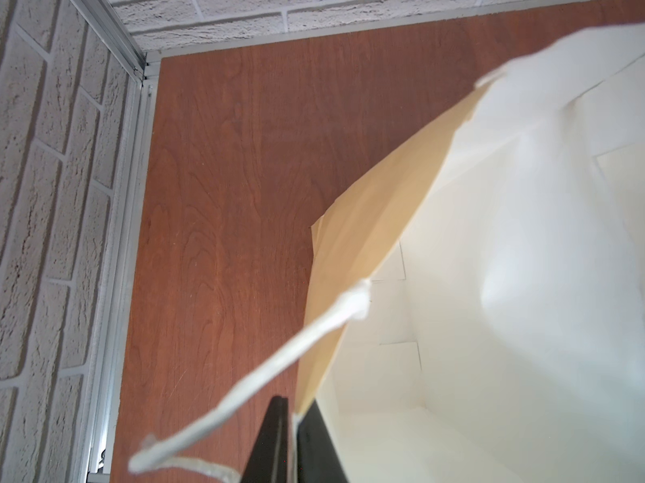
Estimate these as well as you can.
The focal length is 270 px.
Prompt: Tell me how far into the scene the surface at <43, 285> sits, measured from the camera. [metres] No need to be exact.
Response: 0.30 metres

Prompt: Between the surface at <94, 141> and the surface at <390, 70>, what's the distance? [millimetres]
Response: 470 millimetres

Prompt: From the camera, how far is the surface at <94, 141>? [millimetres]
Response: 384 millimetres

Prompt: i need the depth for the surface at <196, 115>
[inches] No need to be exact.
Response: 17 inches

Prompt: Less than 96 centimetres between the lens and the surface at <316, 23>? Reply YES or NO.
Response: YES

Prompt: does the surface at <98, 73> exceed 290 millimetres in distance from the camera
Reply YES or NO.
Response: YES

